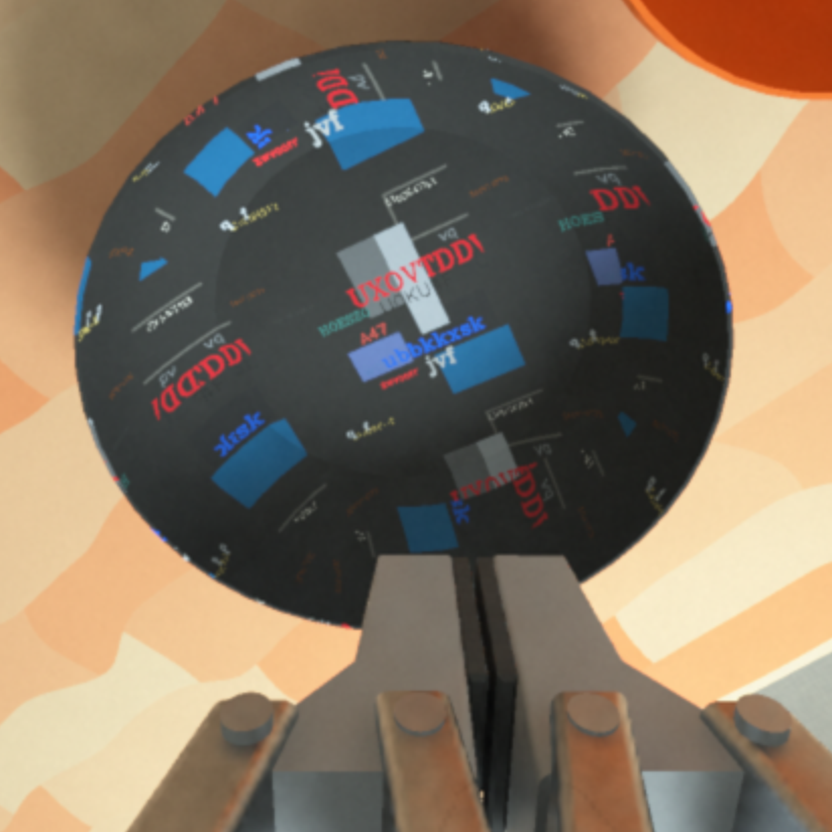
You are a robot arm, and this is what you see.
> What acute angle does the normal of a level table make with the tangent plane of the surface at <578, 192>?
49°
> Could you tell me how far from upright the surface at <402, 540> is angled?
32°
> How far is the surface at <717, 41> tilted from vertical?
26°
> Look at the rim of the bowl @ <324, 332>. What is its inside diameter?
135 mm
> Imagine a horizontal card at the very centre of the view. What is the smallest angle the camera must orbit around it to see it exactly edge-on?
60°
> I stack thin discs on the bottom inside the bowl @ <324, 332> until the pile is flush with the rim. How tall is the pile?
40 mm
